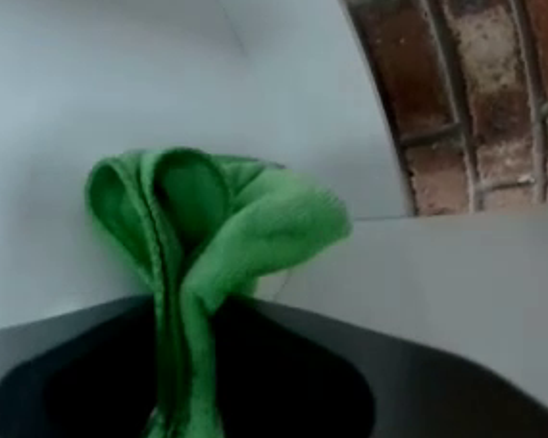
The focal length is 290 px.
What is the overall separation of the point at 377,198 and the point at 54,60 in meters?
0.197

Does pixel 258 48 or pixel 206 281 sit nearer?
pixel 206 281

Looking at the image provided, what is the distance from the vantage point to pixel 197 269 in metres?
0.094

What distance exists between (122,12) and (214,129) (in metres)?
0.070

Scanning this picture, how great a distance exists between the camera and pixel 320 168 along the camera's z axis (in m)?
0.196

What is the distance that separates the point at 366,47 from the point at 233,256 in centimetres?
20.0

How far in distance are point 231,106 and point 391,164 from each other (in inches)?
4.15

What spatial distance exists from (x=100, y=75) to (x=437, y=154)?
25.4cm

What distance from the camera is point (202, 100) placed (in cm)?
12.8

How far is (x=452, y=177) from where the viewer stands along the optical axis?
9.69 inches

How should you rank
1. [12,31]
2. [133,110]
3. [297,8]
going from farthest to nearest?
[297,8] > [133,110] > [12,31]

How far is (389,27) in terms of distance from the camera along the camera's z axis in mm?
190

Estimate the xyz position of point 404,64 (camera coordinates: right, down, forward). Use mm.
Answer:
(106, -112, 204)

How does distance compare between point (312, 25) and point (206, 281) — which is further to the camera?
point (312, 25)

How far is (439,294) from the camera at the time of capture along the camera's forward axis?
15.0 centimetres

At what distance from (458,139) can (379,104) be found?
0.348ft

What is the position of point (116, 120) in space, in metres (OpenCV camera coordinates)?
(-0.057, -0.036, 0.092)

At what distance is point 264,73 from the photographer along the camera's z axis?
0.164 m

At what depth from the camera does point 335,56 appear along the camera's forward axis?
0.491 feet

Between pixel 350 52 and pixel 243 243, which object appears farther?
pixel 350 52

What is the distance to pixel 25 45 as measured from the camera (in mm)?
59

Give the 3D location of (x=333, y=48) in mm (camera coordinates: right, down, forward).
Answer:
(37, -92, 147)

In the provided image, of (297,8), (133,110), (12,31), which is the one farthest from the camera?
(297,8)
